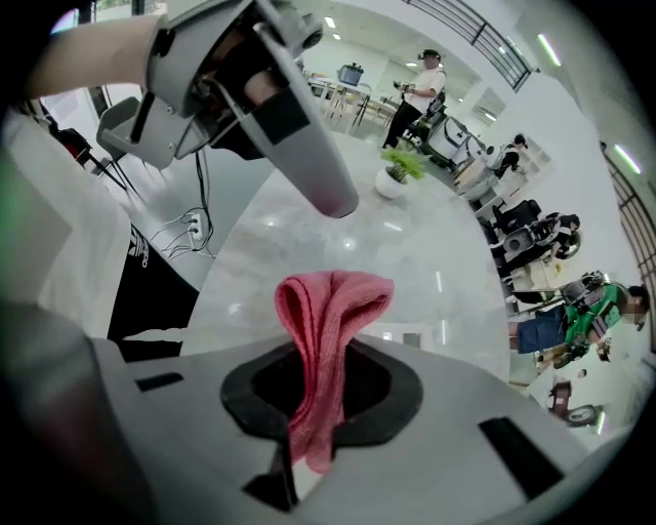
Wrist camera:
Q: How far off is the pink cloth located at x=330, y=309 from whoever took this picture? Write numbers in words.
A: nine centimetres
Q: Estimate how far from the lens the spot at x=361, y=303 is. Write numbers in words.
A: nine centimetres
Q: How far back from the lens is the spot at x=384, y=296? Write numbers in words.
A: nine centimetres
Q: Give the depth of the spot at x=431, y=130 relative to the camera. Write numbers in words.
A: two hundred thirty-three centimetres
